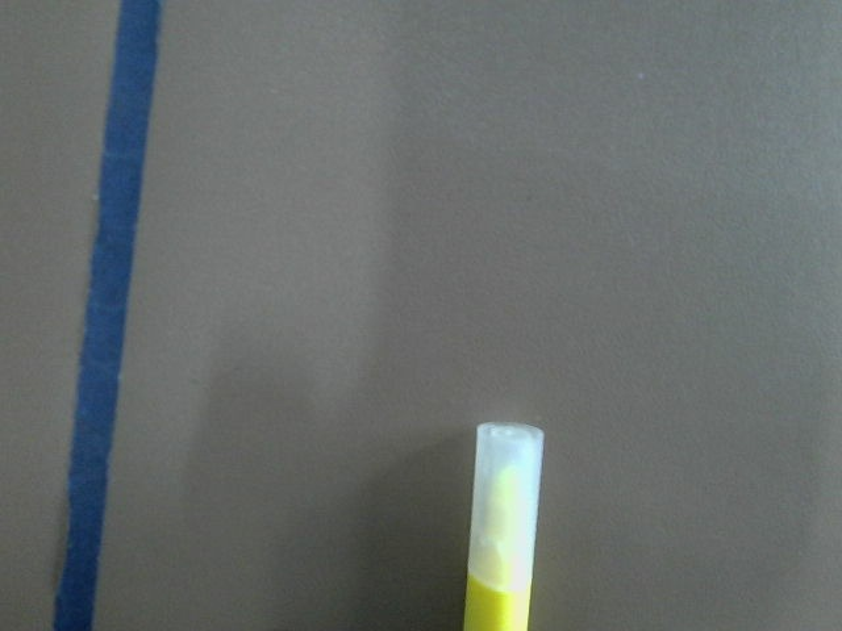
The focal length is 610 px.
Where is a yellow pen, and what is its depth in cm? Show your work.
Location: (509, 447)
Edge pixels: (472, 525), (535, 530)
Span in the image = √((535 - 472)² + (530 - 525)²) = 63 px
Physical span ≈ 1.5 cm
Depth = focal length · physical span / span in the image = 610 · 1.5 / 63 = 14.5 cm
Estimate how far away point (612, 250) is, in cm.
14.8
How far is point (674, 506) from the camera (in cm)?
15.4
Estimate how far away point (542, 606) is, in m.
0.156
